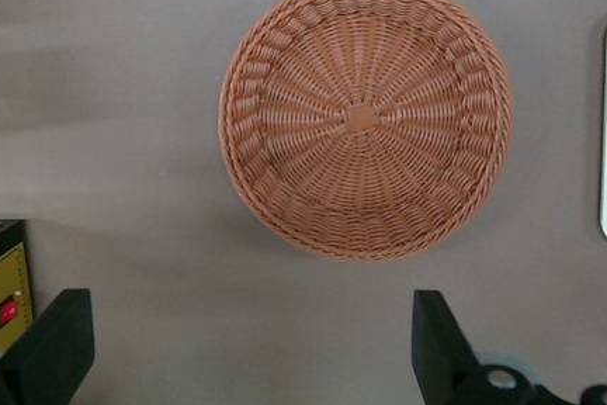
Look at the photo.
distance from camera to the basket seen at [363, 118]?
(A) 59.1 cm (B) 129.4 cm
(A)
how far left or right do the fingers have to go to be in line with the basket seen at [363, 118]
(A) right 8.6 cm (B) left 8.6 cm
(A)
